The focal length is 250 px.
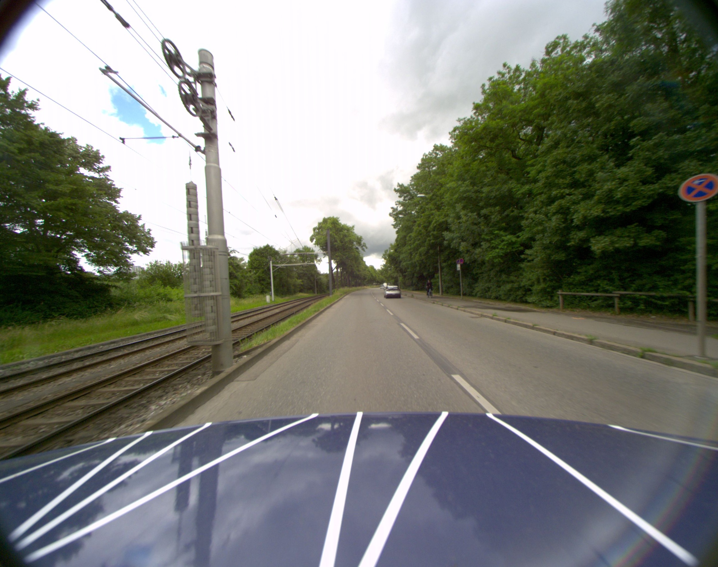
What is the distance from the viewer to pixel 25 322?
1354cm

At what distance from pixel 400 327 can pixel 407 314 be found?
479cm

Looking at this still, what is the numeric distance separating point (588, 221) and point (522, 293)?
5.10 meters

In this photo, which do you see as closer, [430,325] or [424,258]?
[430,325]

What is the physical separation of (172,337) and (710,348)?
63.6ft

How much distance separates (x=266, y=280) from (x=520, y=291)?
151 ft

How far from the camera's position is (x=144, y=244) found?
20335mm

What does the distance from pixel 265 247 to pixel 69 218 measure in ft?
127

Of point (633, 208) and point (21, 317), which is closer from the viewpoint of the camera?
point (633, 208)

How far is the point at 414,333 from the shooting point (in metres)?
8.97

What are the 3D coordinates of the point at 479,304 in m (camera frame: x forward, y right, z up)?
(17.33, 8.21, -1.25)

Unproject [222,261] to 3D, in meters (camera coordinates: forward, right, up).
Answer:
(5.41, -2.95, 0.53)

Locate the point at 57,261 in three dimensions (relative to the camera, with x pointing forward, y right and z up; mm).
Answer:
(13234, -15895, 1313)

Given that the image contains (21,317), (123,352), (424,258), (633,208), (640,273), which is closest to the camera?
(633,208)

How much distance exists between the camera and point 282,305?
35.3 meters

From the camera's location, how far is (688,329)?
800cm

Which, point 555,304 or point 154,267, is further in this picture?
point 154,267

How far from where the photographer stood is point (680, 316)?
8.59m

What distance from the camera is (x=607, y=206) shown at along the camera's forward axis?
845 centimetres

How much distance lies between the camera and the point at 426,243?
23.6 m

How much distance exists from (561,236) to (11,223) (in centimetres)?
2524

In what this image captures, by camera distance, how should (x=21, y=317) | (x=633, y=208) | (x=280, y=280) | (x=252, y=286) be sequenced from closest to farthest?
(x=633, y=208), (x=21, y=317), (x=252, y=286), (x=280, y=280)

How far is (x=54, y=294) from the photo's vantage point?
15.5 meters
